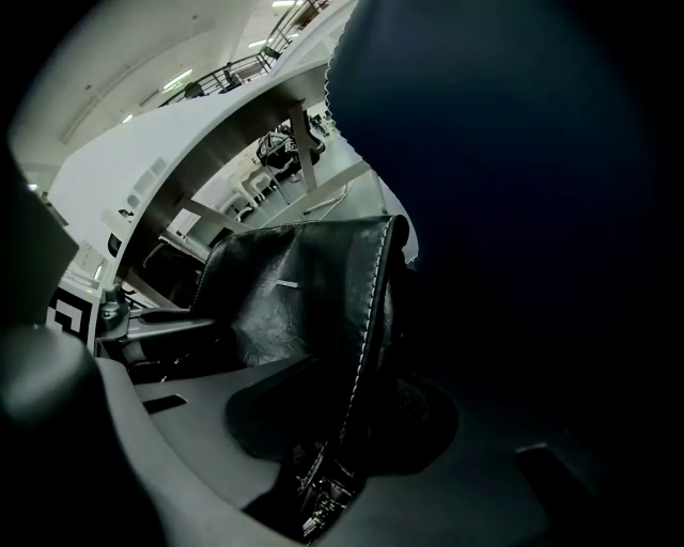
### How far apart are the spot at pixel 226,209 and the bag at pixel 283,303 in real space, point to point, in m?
3.46

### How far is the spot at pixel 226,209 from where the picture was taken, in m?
2.53

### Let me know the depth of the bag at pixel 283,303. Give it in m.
0.12

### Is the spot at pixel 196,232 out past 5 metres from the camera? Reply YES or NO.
NO

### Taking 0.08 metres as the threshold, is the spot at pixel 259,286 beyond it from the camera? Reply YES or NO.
YES

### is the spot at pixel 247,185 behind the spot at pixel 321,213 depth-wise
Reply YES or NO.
YES

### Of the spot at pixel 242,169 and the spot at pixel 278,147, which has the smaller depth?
spot at pixel 278,147

